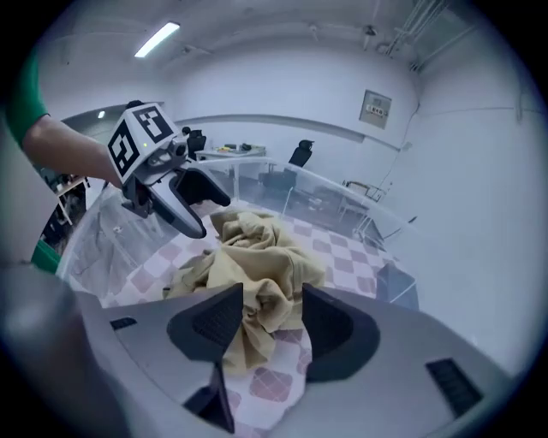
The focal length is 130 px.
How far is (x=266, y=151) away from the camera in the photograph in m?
2.496

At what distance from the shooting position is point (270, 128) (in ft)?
7.209

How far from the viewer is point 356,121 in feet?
5.097

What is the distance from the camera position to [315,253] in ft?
1.575

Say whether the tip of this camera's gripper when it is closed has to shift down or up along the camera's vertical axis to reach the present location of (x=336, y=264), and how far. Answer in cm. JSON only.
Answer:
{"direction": "down", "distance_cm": 10.9}

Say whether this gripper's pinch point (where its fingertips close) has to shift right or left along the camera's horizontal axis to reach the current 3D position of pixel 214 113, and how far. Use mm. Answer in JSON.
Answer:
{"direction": "left", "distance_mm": 1326}

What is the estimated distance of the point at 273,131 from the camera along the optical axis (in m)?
2.207

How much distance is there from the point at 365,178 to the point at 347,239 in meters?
2.150

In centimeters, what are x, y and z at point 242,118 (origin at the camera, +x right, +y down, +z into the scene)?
(-64.2, -215.5, 223.0)

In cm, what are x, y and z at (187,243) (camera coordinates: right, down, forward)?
(-31.8, 7.9, 42.7)

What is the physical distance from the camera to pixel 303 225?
2.022 ft

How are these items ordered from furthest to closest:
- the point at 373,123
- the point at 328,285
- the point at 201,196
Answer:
the point at 373,123, the point at 328,285, the point at 201,196

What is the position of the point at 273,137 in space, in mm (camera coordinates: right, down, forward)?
(-2, -1666, 2275)

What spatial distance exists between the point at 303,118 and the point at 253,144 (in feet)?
3.743

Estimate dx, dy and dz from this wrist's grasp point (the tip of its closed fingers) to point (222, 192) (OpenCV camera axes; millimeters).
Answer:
(-81, -103, 104)

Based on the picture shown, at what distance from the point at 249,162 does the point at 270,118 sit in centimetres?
250.7

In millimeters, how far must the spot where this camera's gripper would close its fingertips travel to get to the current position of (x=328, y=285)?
363

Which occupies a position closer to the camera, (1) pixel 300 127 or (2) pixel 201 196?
(2) pixel 201 196

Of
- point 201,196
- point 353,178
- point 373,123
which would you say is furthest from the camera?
point 353,178

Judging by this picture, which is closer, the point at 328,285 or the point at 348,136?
the point at 328,285

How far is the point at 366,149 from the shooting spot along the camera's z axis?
5.748 ft

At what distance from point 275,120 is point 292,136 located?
460 mm

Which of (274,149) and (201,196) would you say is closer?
(201,196)

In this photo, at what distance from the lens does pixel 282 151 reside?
237.9 centimetres

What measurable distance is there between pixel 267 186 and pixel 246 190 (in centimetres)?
6.6

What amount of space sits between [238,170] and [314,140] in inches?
91.13

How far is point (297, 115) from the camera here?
72.57 inches
